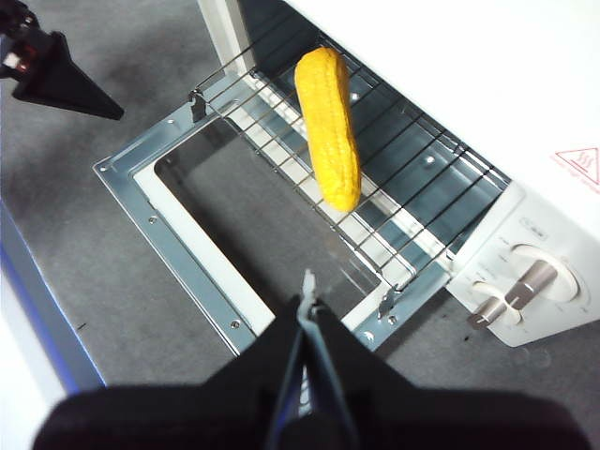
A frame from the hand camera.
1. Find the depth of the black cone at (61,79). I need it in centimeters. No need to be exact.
33 cm.
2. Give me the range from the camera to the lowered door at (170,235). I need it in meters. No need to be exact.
0.36 m.
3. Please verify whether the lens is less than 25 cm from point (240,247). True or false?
False.
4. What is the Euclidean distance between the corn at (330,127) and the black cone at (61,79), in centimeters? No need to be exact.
22 cm.
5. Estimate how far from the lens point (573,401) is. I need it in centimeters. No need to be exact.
32 cm.
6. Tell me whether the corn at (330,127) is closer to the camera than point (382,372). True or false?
False.
